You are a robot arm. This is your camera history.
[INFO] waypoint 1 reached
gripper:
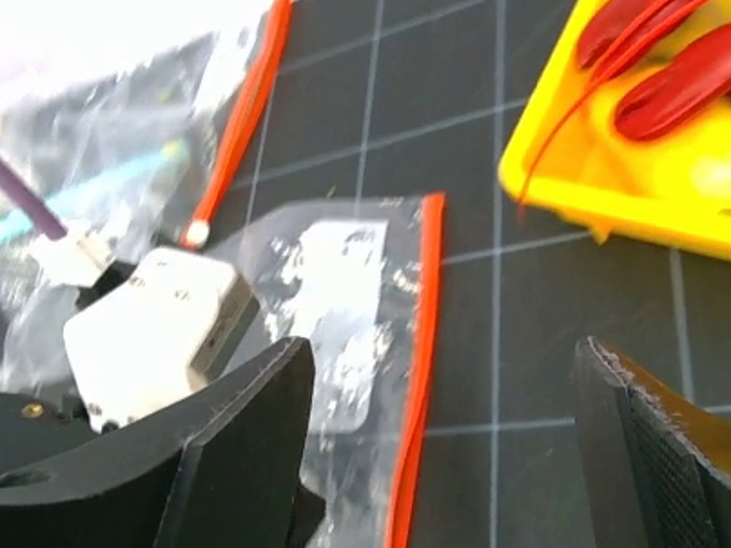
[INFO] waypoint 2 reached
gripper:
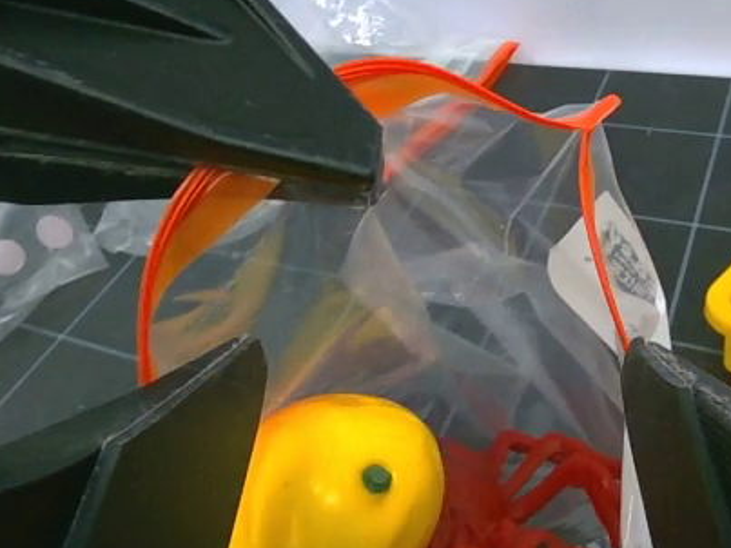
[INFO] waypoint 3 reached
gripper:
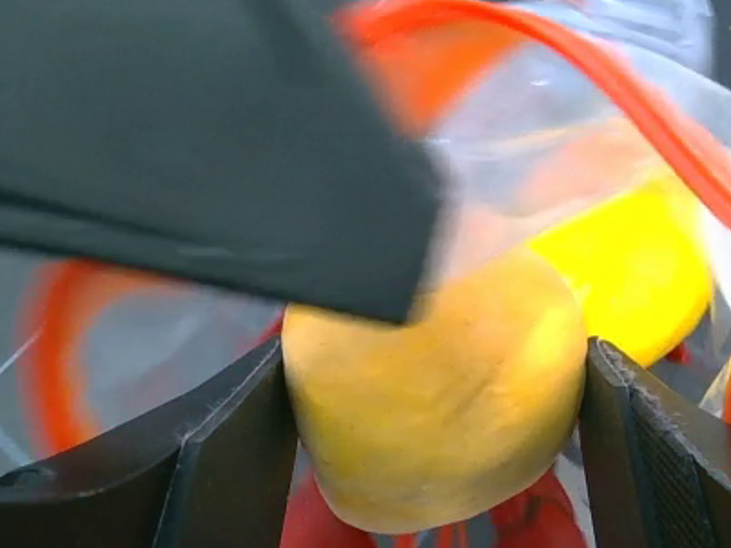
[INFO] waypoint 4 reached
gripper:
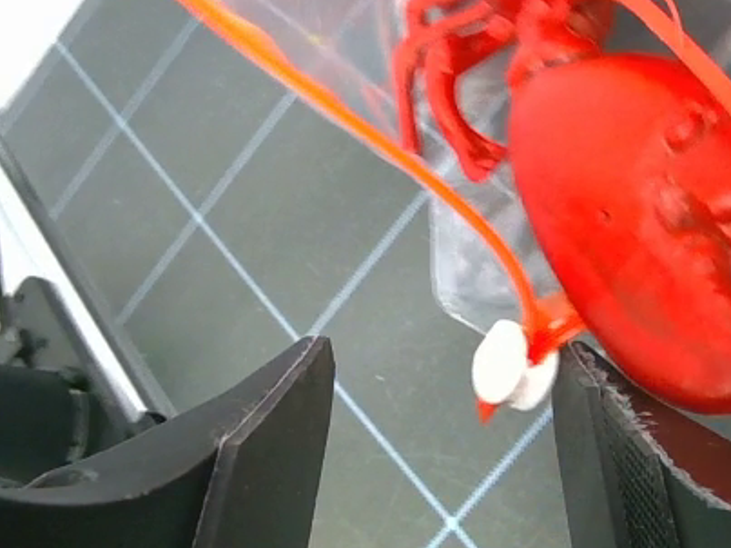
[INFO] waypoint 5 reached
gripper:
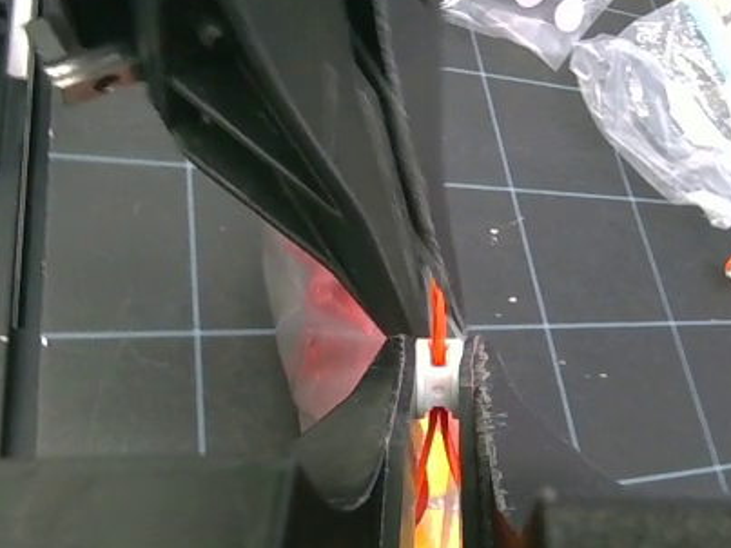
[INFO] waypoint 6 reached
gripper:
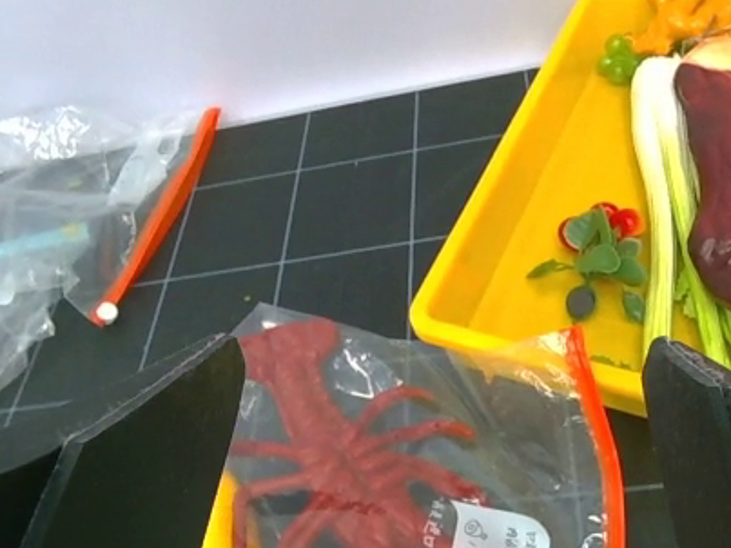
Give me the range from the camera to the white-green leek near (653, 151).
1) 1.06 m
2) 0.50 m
2
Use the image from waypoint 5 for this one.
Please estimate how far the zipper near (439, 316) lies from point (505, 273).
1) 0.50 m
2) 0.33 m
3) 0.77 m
2
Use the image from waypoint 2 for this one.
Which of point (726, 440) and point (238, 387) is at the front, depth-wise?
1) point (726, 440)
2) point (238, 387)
1
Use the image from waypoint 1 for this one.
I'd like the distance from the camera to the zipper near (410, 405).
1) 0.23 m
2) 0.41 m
2
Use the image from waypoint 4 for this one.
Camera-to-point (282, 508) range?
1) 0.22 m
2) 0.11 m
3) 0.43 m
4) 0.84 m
2
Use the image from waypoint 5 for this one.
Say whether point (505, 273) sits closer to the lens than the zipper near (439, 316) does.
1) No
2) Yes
1
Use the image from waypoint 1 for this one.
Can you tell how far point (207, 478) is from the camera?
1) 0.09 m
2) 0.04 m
1
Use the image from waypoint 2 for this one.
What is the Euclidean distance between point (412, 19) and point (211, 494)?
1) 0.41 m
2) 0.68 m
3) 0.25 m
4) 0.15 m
2
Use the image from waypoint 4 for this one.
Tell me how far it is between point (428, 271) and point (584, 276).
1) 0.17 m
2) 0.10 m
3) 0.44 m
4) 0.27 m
1
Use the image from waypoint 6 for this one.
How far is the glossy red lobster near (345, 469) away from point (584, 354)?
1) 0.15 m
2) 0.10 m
1
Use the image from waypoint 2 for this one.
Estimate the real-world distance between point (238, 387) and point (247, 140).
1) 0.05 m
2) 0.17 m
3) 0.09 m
1
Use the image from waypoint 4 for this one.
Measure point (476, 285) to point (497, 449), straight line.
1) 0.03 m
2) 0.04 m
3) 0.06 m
3
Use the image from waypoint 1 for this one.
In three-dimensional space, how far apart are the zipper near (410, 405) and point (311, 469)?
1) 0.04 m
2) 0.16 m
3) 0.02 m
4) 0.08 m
4
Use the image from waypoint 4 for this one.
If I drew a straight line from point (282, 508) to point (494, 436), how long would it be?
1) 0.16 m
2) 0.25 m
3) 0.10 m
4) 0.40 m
1
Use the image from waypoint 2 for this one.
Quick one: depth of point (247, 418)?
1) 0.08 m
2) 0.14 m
2
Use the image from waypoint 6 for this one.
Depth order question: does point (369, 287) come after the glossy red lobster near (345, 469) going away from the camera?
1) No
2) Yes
2
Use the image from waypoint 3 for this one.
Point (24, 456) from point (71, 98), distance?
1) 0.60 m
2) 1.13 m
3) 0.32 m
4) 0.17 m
3
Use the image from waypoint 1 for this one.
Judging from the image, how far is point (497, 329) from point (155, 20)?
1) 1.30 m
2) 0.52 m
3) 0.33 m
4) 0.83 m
2
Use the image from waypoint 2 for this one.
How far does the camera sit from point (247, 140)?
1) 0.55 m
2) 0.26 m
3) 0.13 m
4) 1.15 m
3
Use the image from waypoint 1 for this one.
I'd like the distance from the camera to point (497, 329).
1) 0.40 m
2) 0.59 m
1
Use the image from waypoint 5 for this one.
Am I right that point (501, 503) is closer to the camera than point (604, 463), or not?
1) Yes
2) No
1
